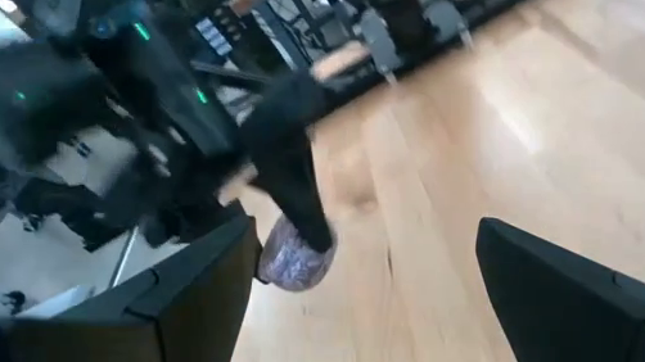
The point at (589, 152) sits 31cm from the camera.
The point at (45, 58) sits 24cm from the camera.
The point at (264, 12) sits 175cm from the camera.
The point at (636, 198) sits 27cm from the camera.
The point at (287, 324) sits 38cm from the camera.
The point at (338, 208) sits 44cm from the camera.
